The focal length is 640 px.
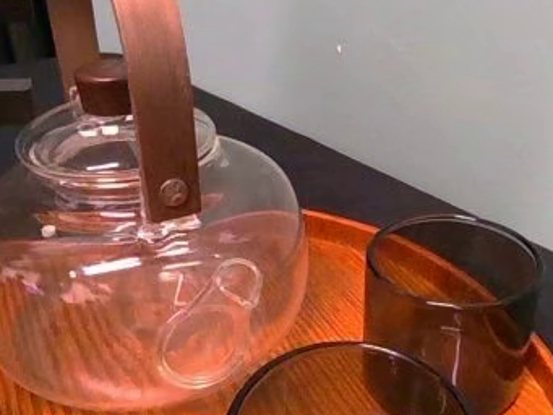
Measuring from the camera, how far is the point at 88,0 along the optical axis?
301 millimetres

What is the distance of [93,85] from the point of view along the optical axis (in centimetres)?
25.2

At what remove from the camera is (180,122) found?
0.694 ft

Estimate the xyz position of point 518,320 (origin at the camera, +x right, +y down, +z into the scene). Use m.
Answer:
(0.088, 0.041, 0.225)

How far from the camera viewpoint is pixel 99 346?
233 mm

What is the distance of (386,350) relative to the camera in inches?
7.37

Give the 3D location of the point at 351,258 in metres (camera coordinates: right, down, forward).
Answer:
(0.042, 0.029, 0.358)

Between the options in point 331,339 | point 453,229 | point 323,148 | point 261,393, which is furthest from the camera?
point 323,148

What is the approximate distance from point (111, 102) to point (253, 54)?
36.1 centimetres

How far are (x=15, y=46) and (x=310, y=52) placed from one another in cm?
62.4

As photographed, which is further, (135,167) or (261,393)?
(135,167)

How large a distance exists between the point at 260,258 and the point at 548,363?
0.418 ft

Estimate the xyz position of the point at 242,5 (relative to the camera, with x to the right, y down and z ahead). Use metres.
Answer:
(-0.029, -0.180, 0.591)

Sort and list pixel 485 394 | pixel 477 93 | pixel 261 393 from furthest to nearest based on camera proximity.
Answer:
pixel 477 93 > pixel 485 394 > pixel 261 393

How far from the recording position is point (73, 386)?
24.1 cm

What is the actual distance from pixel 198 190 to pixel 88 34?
0.12m

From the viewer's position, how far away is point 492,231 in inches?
10.31

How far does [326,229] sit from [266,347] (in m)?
0.12

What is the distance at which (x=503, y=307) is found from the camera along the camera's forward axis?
21.7 cm

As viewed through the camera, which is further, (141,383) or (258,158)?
(258,158)

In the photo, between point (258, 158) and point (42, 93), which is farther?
point (42, 93)

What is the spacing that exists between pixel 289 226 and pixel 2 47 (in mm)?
846

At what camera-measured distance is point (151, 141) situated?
211 mm
